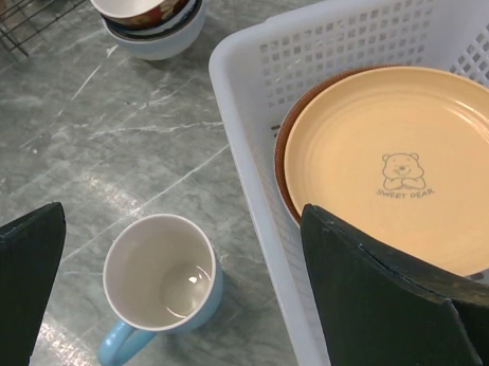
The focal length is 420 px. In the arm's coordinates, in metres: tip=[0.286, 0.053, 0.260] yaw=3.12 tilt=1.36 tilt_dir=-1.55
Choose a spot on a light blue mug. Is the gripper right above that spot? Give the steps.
Light blue mug: pixel (162, 273)
Where the gripper would land: (245, 312)
Error right in the picture ~ -0.070 m
Error up in the picture ~ 0.032 m
Picture right, in the arm's axes = (cos(yaw), sin(yaw)) = (cos(3.12), sin(3.12)) = (-1.000, 0.022)
Picture up, in the arm's axes = (-sin(yaw), cos(yaw)) = (-0.022, -1.000)
Move = error right * picture right + error up * picture up = -0.070 * (-1.000, 0.022) + 0.032 * (-0.022, -1.000) = (0.069, -0.034) m
New position = tip + move = (0.286, 0.053) + (0.069, -0.034) = (0.355, 0.019) m
Distance to move = sqrt(0.069**2 + (-0.034)**2) = 0.077 m
Lined up (within 0.02 m)? 0.077 >= 0.02, so no
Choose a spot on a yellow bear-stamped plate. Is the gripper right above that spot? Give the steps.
Yellow bear-stamped plate: pixel (412, 151)
Where the gripper would land: (245, 312)
Error right in the picture ~ 0.159 m
Error up in the picture ~ 0.126 m
Picture right, in the arm's axes = (cos(yaw), sin(yaw)) = (cos(3.12), sin(3.12)) = (-1.000, 0.022)
Picture up, in the arm's axes = (-sin(yaw), cos(yaw)) = (-0.022, -1.000)
Move = error right * picture right + error up * picture up = 0.159 * (-1.000, 0.022) + 0.126 * (-0.022, -1.000) = (-0.162, -0.123) m
New position = tip + move = (0.286, 0.053) + (-0.162, -0.123) = (0.124, -0.070) m
Distance to move = sqrt((-0.162)**2 + (-0.123)**2) = 0.203 m
Lined up (within 0.02 m)? 0.203 >= 0.02, so no
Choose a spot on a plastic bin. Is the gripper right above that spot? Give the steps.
Plastic bin: pixel (456, 17)
Where the gripper would land: (245, 312)
Error right in the picture ~ 0.213 m
Error up in the picture ~ 0.239 m
Picture right, in the arm's axes = (cos(yaw), sin(yaw)) = (cos(3.12), sin(3.12)) = (-1.000, 0.022)
Picture up, in the arm's axes = (-sin(yaw), cos(yaw)) = (-0.022, -1.000)
Move = error right * picture right + error up * picture up = 0.213 * (-1.000, 0.022) + 0.239 * (-0.022, -1.000) = (-0.218, -0.234) m
New position = tip + move = (0.286, 0.053) + (-0.218, -0.234) = (0.068, -0.181) m
Distance to move = sqrt((-0.218)**2 + (-0.234)**2) = 0.320 m
Lined up (within 0.02 m)? 0.320 >= 0.02, so no
